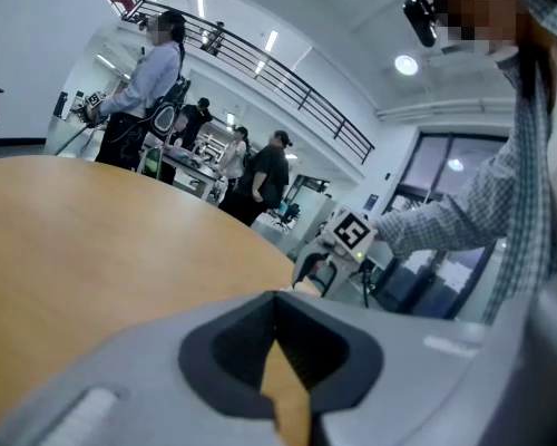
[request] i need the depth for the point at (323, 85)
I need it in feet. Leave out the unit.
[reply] 10.1
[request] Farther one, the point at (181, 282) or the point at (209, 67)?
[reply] point at (209, 67)
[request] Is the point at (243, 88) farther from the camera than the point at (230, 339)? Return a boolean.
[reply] True
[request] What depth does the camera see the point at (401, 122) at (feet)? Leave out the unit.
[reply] 10.9
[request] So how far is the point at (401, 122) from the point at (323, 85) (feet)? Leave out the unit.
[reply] 7.2
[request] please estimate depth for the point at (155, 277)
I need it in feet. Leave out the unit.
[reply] 0.8
